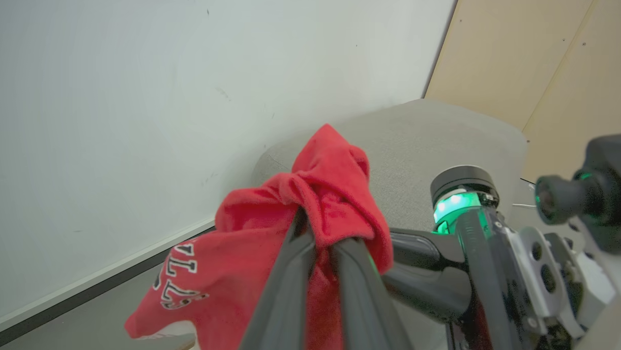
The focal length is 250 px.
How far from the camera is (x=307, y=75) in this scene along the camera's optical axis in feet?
2.62

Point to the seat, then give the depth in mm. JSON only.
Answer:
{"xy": [438, 137], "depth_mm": 758}

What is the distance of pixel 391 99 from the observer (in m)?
1.33

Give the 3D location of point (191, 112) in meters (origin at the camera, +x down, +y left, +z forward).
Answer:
(-0.143, 0.271, 0.576)

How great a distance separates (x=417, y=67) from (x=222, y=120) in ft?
3.97

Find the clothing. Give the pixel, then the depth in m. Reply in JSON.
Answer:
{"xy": [325, 193], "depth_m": 0.095}

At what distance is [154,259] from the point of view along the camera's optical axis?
65.5 cm

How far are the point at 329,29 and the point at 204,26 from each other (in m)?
0.41

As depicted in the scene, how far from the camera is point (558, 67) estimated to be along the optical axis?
100.4 cm

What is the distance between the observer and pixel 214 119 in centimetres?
62.6

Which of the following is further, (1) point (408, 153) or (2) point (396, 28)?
(2) point (396, 28)

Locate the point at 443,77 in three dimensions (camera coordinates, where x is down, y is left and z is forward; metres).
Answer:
(-0.532, -0.722, 1.337)

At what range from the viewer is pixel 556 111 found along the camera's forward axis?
108.5 cm

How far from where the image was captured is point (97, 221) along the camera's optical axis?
1.703ft

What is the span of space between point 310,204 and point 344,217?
13mm

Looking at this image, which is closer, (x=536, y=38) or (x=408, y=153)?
(x=408, y=153)

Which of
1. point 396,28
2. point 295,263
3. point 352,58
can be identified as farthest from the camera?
point 396,28

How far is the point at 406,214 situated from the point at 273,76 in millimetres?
511

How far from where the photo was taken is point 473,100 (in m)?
1.27
